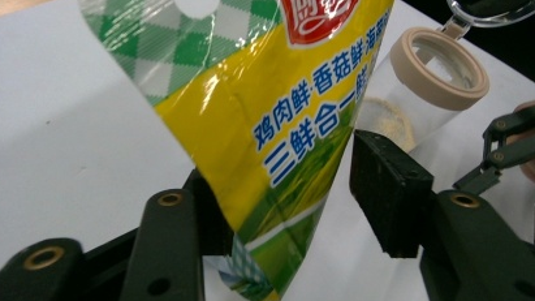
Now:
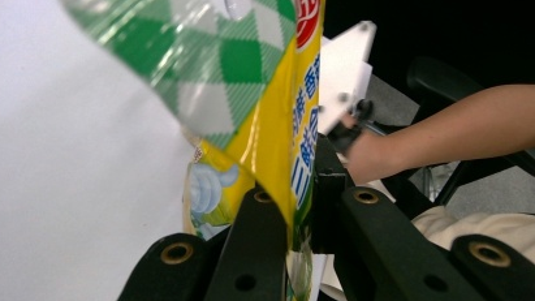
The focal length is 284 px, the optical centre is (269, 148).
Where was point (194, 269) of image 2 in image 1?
on the gripper
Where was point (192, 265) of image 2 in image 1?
on the gripper
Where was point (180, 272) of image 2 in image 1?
on the gripper
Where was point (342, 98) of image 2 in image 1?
moved
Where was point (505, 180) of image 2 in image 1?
out of view
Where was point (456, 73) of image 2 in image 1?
out of view
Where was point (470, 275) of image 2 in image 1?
on the gripper
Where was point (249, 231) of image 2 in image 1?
on the gripper
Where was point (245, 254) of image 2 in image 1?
on the gripper
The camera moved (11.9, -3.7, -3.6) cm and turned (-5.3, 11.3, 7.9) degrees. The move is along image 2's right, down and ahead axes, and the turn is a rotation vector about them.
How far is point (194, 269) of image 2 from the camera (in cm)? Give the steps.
Same point in image 1: it moves with the camera, so can't triangulate
Depth ≈ 5.5 cm
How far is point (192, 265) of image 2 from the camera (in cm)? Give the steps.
Same point in image 1: it moves with the camera, so can't triangulate
Depth ≈ 5.6 cm
